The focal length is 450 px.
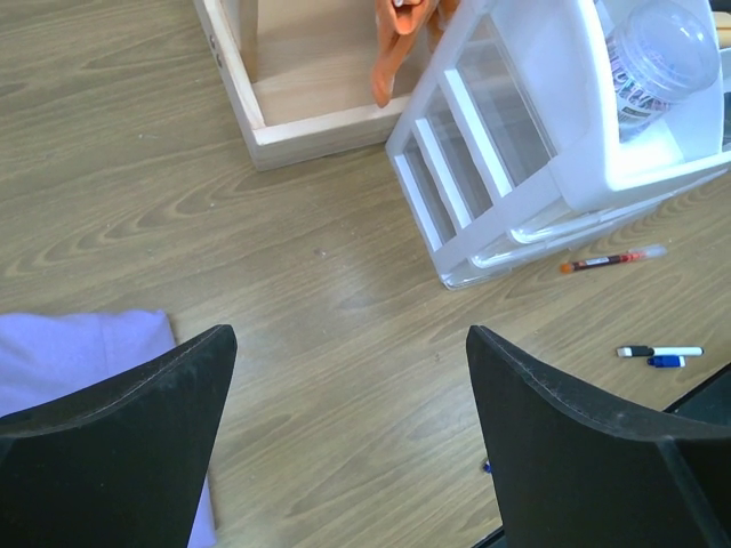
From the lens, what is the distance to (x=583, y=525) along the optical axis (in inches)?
2.85

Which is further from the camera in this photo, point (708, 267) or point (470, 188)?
point (708, 267)

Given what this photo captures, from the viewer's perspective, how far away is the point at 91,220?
390mm

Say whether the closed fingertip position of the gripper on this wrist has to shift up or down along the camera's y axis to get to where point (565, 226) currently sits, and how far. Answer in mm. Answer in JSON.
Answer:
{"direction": "up", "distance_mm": 58}

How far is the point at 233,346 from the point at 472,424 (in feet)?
1.08

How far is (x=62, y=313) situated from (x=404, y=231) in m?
0.32

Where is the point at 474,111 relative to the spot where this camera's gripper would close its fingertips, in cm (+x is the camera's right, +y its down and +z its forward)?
(8.6, -14.5, 18.4)

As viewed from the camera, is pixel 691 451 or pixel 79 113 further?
pixel 79 113

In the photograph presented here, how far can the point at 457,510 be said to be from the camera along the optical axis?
15.88 inches

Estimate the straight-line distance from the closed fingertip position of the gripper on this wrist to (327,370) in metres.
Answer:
0.27

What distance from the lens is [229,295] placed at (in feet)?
1.32

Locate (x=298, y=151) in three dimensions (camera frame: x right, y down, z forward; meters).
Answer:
(-0.067, -0.123, 0.427)

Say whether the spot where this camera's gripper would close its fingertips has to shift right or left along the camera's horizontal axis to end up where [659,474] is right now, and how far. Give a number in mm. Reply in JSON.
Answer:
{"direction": "right", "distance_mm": 41}

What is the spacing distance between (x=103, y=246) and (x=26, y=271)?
6.1 cm

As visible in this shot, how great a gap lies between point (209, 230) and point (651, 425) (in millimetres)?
399

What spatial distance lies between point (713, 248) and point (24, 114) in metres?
0.77

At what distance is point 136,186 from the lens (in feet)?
1.33

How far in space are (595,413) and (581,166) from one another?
210 mm

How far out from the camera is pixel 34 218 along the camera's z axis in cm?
38.0

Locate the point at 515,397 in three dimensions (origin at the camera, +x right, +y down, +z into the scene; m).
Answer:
(0.034, 0.027, 0.102)

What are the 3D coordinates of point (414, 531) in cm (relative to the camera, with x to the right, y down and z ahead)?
(4.0, 22.2, 39.0)

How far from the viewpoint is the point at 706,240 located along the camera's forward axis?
1.817 ft

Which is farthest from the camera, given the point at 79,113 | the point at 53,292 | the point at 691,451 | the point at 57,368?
the point at 79,113

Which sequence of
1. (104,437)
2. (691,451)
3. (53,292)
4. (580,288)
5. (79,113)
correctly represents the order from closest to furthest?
(691,451) → (104,437) → (53,292) → (79,113) → (580,288)

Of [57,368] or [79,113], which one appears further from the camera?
[79,113]

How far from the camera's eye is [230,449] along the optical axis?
0.37 m

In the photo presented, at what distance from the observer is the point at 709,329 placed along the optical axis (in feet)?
1.71
